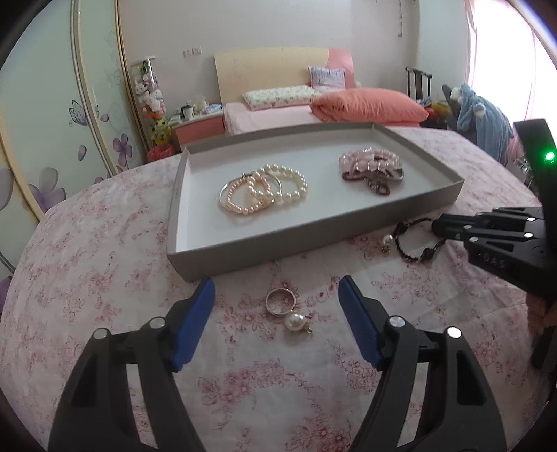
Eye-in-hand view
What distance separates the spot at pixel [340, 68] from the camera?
1794 millimeters.
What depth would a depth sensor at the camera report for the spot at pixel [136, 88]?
1293 millimeters.
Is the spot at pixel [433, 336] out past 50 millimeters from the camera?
Yes.
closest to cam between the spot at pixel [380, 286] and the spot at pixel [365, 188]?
The spot at pixel [380, 286].
